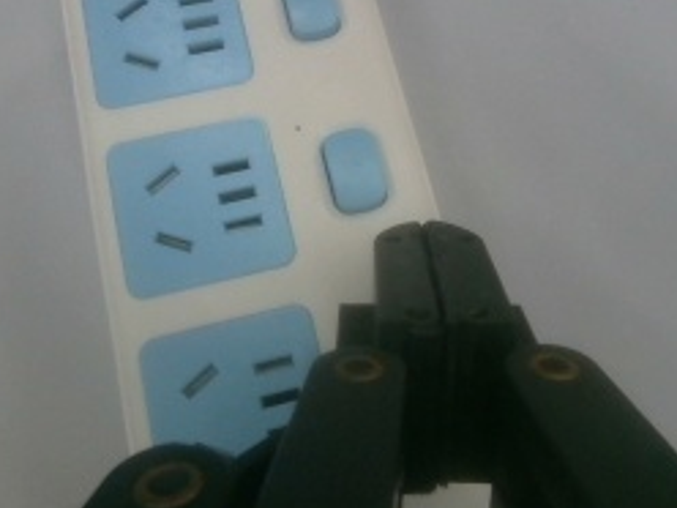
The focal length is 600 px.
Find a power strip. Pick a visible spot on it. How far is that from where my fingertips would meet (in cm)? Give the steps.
Where the fingertips would meet: pixel (417, 266), depth ≈ 11.2 cm
Power strip: pixel (257, 170), depth ≈ 12.7 cm
Ahead = object depth − fingertip depth = 12.7 − 11.2 = 1.5 cm
Right of the fingertips ≈ -3.3 cm
Down from the fingertips ≈ -2.0 cm
Total distance = √(ahead² + right² + down²) = √(1.5² + (-3.3)² + (-2.0)²) = 4.1 cm
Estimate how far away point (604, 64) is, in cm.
17.4
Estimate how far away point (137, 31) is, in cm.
13.3
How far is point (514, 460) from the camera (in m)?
0.070
